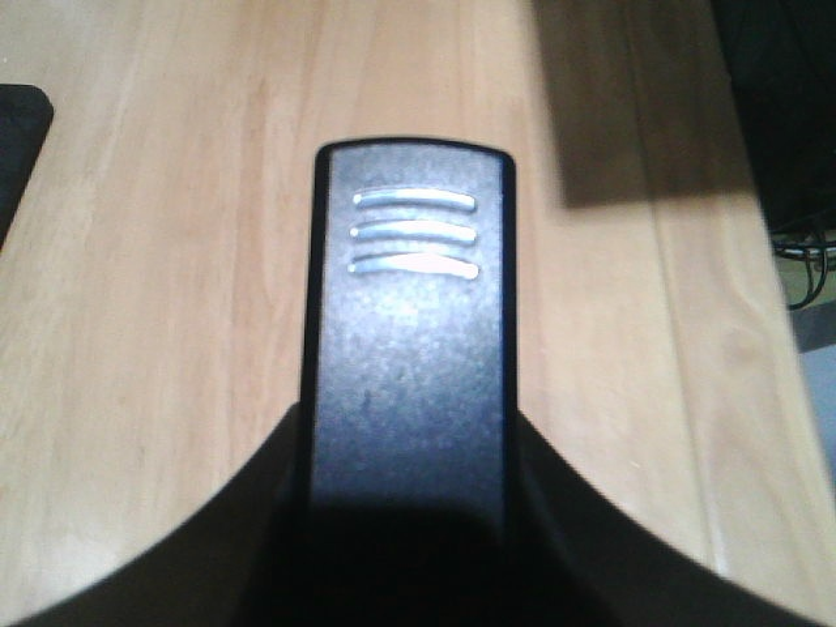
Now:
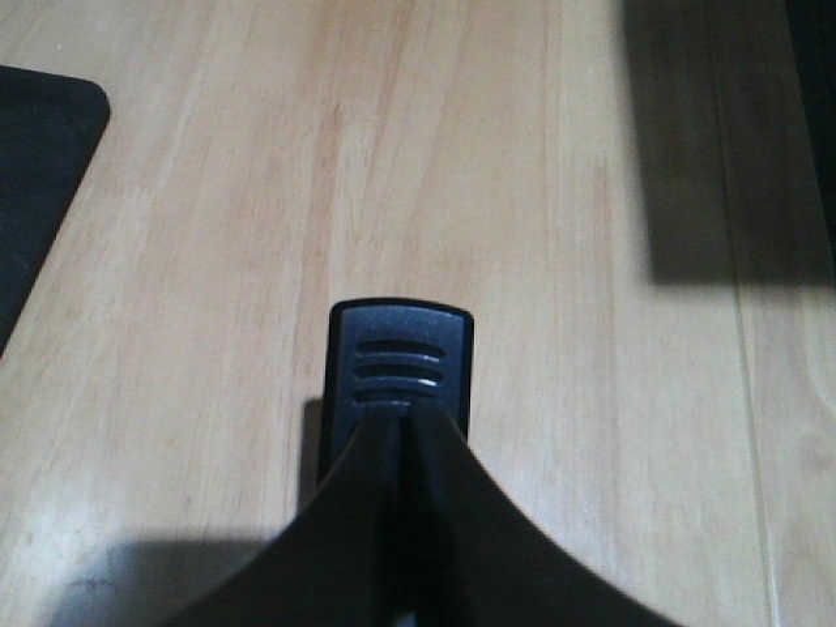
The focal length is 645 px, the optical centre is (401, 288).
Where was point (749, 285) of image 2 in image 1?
[665, 200]
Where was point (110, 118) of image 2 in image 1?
[53, 117]
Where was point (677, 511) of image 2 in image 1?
[604, 414]
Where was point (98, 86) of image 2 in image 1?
[40, 90]
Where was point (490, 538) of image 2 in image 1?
on the gripper
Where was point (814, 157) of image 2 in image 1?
[727, 73]
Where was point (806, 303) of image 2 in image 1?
[723, 210]
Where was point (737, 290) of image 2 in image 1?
[654, 206]
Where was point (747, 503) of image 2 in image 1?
[673, 400]
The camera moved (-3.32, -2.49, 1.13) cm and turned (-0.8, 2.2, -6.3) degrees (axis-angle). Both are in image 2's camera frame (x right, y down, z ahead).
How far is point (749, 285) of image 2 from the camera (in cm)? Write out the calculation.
Match in image 1: (665, 200)
Lens distortion: small
Corrected for the turn = (665, 200) rotated by (0.8, -2.2, 6.3) degrees = (645, 220)
Parallax in x = 645 - 749 = -104 px
Pixels from centre = 645 - 401 = 244 px
Depth = (focal length * move right - pixels from centre * move ahead) / parallax = (645 * (-3.32) - 244 * 1.13) / (-104) = (-2141.4 - 275.72) / (-104) = -2417.12 / (-104) = 23.2 cm
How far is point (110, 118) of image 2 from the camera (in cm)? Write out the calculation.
Match in image 1: (53, 117)
Lens distortion: small
Corrected for the turn = (53, 117) rotated by (0.8, -2.2, 6.3) degrees = (41, 64)
Parallax in x = 41 - 110 = -69 px
Pixels from centre = 41 - 401 = -360 px
Depth = (focal length * move right - pixels from centre * move ahead) / parallax = (645 * (-3.32) - (-360) * 1.13) / (-69) = (-2141.4 - (-406.8)) / (-69) = -1734.6 / (-69) = 25.1 cm
